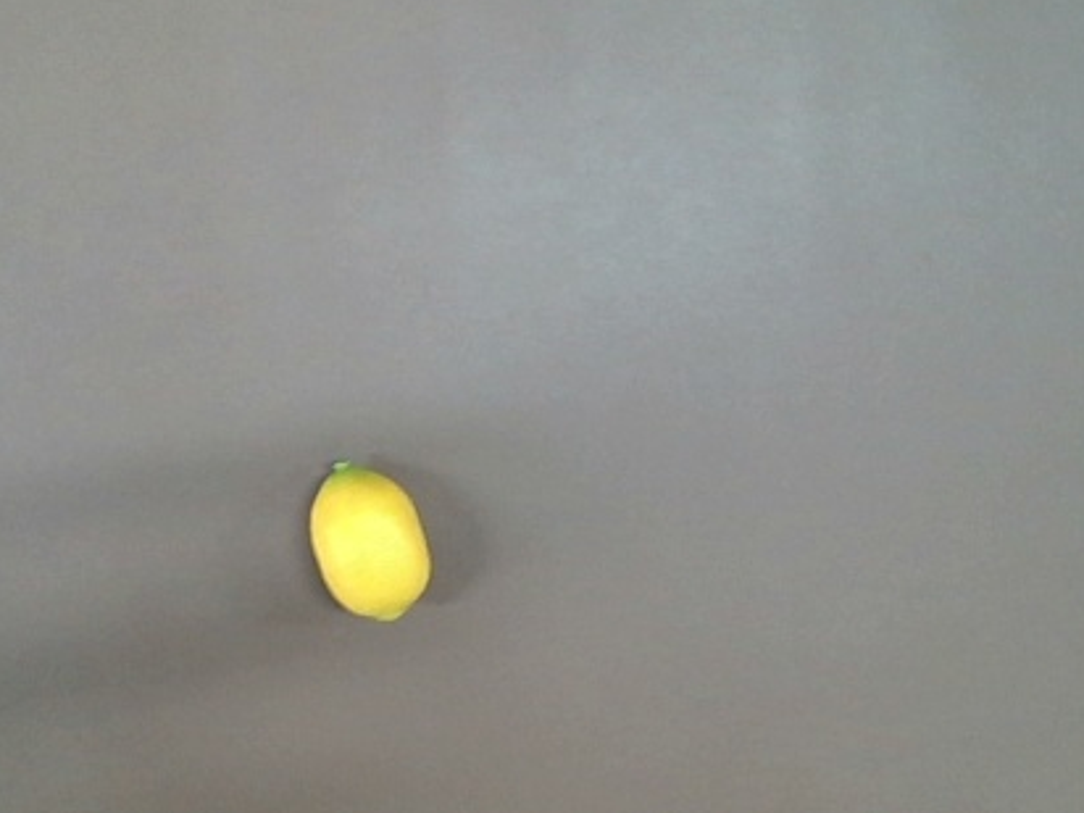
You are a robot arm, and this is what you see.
Prompt: How much jaw opening does the lemon require? Tell me briefly.
Response: The lemon is approximately 5.9 cm in width.

Prompt: How long is the lemon, as best you can tell? Tell me briefly.
Response: The physical length of the lemon comes to roughly 9.3 cm.

